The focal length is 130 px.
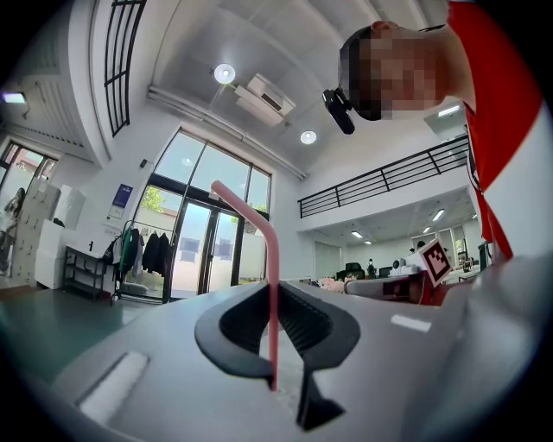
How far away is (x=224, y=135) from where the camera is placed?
141.66 inches

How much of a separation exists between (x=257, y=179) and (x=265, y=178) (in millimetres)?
467

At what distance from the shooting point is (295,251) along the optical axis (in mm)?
4594

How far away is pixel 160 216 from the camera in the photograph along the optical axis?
2323mm

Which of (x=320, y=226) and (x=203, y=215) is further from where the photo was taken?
(x=320, y=226)

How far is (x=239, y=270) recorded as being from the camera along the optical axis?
3.34 m

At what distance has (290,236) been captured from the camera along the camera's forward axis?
4.62 meters

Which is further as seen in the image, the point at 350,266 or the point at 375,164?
the point at 375,164

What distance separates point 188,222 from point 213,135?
2.69m

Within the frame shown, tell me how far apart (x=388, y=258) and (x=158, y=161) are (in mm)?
10171

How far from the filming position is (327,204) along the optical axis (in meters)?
4.40

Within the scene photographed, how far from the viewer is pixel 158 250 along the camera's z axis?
1819 mm

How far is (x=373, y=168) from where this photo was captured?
3349 mm

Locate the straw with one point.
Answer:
[273,293]

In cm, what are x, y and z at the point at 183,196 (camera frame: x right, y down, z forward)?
(-215.7, -53.4, 273.7)

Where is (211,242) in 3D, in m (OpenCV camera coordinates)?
(-1.550, 0.586, 3.025)

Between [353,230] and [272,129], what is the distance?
5115mm
